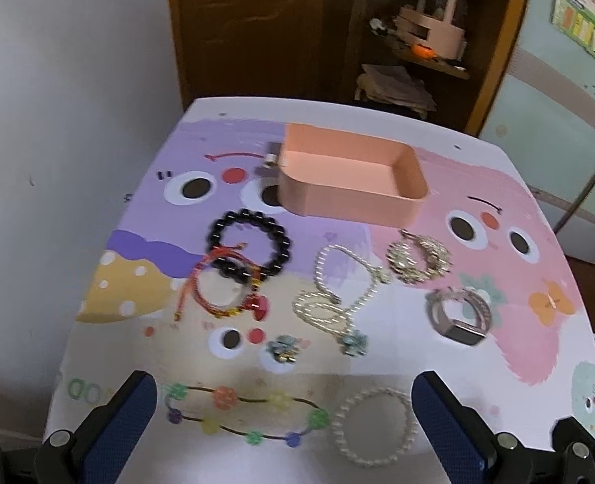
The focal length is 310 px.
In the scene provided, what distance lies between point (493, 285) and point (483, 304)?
48 mm

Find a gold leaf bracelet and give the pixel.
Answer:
[417, 254]

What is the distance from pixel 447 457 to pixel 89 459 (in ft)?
0.340

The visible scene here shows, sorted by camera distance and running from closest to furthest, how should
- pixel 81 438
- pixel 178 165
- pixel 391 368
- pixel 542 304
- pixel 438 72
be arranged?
1. pixel 81 438
2. pixel 391 368
3. pixel 542 304
4. pixel 178 165
5. pixel 438 72

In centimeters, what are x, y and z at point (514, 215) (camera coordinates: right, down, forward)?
(35.7, -5.8, 41.3)

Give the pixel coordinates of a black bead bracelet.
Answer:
(250, 248)

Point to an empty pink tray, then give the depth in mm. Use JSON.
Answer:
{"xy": [412, 175], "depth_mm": 391}

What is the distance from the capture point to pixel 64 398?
0.188 meters

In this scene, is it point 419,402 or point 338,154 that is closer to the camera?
point 419,402

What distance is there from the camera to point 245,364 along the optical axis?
234 millimetres

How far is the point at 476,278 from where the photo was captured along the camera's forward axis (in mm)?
317

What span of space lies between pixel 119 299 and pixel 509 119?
1.225 m

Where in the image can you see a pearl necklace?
(333, 294)

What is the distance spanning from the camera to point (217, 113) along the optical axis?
50.7cm

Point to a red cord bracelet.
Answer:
(223, 289)

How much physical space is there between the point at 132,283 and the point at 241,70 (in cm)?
149.4

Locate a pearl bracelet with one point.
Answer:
(372,426)

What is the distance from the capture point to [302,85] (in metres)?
1.485

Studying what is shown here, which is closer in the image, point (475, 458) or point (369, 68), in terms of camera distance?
point (475, 458)

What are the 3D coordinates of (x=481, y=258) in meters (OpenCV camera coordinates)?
(0.234, 0.012, 0.339)

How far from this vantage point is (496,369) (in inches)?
9.62

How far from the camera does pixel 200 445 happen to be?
0.186m

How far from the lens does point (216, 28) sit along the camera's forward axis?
4.008 ft
